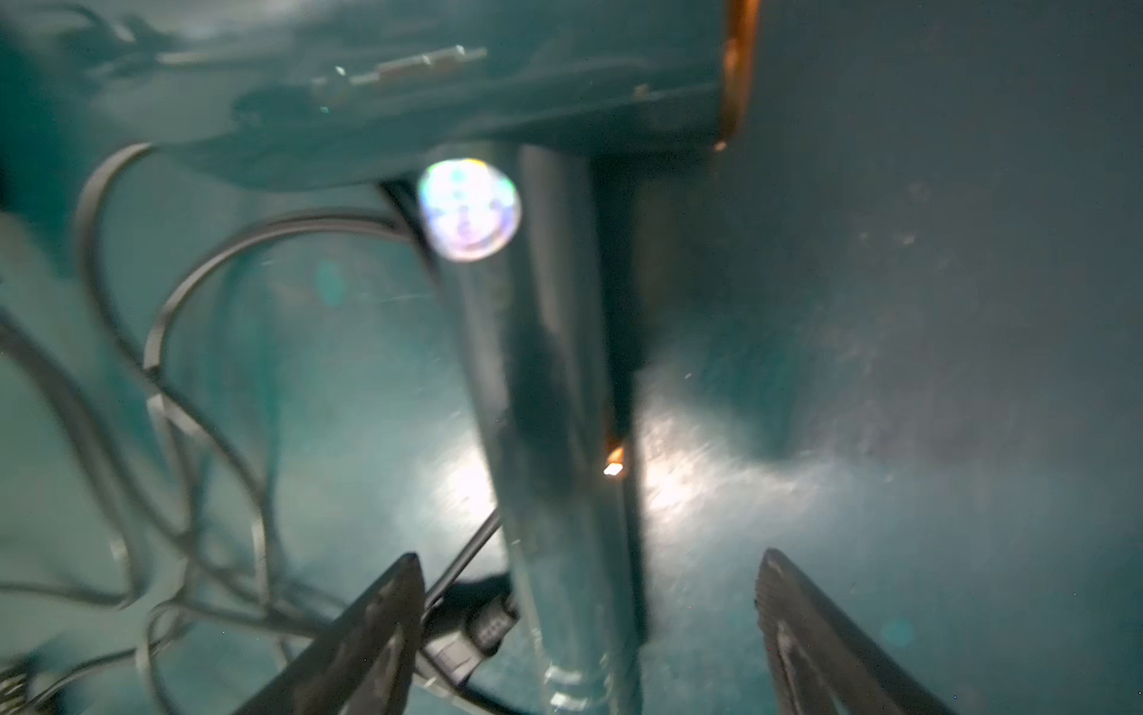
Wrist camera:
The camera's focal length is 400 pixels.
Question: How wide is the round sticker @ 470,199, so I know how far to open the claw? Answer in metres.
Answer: About 0.020 m.

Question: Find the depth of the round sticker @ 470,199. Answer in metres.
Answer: Approximately 0.076 m.

